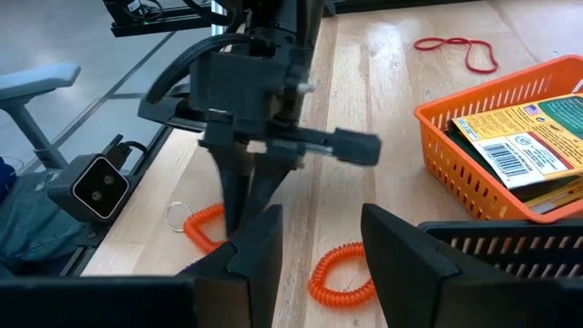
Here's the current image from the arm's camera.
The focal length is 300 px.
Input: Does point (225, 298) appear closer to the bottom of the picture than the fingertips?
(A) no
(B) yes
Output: B
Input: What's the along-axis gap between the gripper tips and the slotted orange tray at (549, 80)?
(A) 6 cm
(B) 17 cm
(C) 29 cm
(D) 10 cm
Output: B
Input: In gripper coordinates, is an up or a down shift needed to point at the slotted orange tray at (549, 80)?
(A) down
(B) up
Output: B
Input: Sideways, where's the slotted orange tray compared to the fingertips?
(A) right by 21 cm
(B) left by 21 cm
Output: A
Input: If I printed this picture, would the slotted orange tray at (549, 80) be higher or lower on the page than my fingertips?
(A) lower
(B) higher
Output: B
